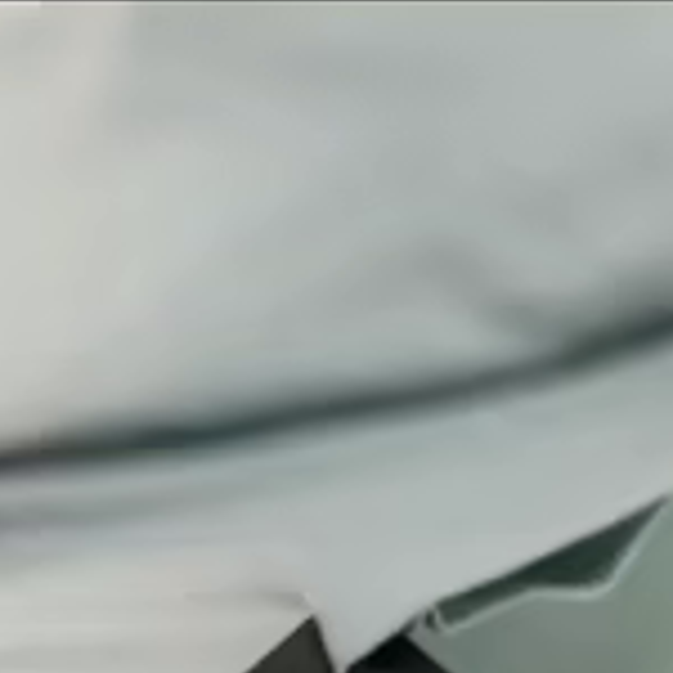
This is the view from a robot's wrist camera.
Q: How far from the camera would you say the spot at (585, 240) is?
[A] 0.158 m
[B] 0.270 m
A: [B]
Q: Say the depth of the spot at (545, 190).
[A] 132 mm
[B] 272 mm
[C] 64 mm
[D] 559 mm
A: [B]
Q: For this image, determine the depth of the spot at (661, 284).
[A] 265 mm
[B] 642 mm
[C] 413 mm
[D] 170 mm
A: [A]
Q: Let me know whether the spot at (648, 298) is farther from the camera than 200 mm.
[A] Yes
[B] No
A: [A]
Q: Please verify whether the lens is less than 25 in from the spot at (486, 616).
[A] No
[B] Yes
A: [B]
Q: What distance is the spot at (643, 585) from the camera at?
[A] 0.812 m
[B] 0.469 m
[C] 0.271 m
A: [C]
